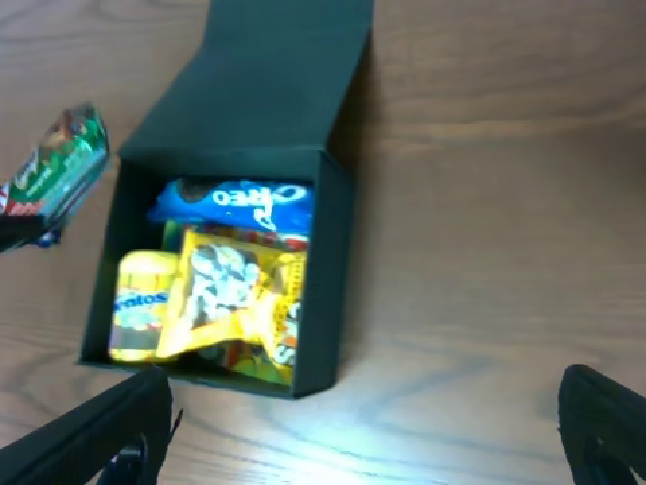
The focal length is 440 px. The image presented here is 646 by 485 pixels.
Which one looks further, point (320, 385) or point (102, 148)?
point (320, 385)

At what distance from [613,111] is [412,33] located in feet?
0.630

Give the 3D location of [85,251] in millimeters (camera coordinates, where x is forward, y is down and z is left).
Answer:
(502, 10, 261)

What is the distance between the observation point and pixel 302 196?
1.212 feet

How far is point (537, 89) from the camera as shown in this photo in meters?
0.354

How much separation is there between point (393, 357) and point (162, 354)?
186 mm

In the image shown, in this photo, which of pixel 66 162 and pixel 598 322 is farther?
pixel 598 322

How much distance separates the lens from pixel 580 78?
34.3 cm

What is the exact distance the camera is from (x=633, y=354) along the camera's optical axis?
0.957ft

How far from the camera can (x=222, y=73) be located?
0.443 metres

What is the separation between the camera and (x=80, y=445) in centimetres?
7.2

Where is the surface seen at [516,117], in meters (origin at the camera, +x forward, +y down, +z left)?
(0.357, -0.106, -0.164)

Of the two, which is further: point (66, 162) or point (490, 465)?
point (490, 465)

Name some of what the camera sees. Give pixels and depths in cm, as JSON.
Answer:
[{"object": "container", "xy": [337, 271], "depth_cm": 36.4}]

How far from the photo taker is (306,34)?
0.445 m

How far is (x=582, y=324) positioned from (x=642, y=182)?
4.64 inches

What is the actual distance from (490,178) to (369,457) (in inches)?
9.74

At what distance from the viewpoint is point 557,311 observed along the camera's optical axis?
316 millimetres
